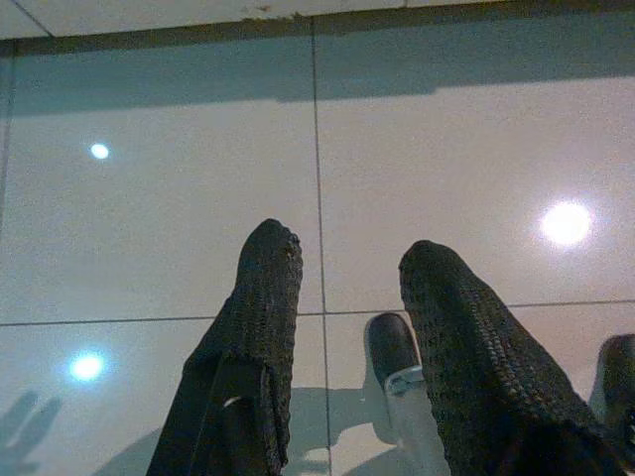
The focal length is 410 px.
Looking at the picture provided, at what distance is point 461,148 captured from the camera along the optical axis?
0.669 metres

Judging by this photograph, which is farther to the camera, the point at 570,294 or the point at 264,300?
the point at 570,294

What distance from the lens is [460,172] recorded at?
0.662 m

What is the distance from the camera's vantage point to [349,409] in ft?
2.006

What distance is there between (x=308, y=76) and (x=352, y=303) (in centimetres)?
39.3

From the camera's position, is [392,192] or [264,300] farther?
[392,192]

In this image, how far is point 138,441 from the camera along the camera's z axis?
0.628 meters

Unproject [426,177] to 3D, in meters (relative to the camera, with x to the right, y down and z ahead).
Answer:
(0.173, -0.099, 0.664)

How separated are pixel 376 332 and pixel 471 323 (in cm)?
57.1

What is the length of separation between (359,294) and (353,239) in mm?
88

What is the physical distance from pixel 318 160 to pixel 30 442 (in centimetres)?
64.4

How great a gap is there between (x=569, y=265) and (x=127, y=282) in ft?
2.320

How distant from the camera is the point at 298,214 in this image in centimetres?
66.6

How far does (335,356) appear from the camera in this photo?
62.5cm

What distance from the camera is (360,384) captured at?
0.617 m

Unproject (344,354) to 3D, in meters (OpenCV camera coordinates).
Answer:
(0.037, 0.181, 0.625)

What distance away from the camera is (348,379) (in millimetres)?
619

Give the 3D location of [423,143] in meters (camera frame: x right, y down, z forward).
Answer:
(0.170, -0.156, 0.672)

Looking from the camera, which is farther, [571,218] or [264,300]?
[571,218]

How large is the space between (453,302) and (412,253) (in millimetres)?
23

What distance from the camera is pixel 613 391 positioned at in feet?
1.949
